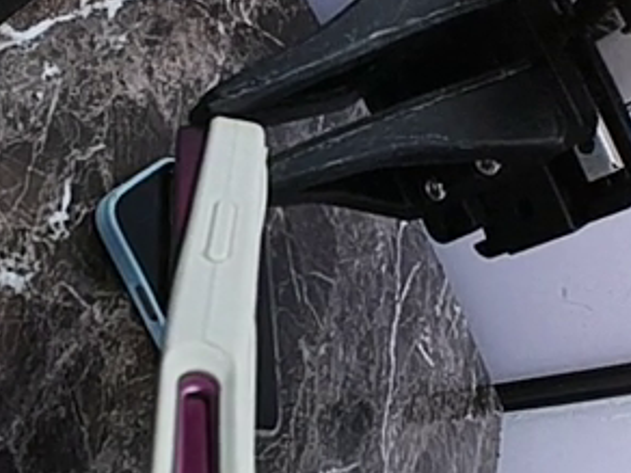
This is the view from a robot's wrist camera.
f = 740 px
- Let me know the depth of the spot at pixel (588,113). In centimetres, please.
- Around 17.3 cm.
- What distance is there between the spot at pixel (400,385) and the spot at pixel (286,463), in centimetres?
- About 20.8 cm apart.
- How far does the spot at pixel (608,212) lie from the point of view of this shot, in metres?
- It's 0.189 m away.
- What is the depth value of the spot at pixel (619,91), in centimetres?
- Close to 18.4 cm.
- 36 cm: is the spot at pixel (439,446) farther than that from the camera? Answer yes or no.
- yes
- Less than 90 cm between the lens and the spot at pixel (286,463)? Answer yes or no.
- yes
